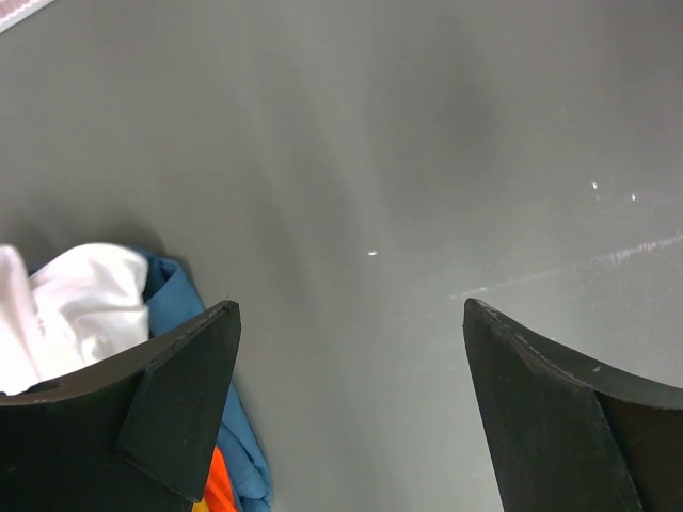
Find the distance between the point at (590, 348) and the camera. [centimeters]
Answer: About 24.5 cm.
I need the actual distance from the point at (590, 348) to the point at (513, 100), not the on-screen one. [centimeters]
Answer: Straight line: 15.1 cm.
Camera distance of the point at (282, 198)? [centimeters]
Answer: 26.2 cm.
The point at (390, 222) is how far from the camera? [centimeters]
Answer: 25.2 cm, roughly.
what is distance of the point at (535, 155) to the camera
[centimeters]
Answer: Somewhere near 22.9 cm.
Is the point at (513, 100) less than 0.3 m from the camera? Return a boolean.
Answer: True
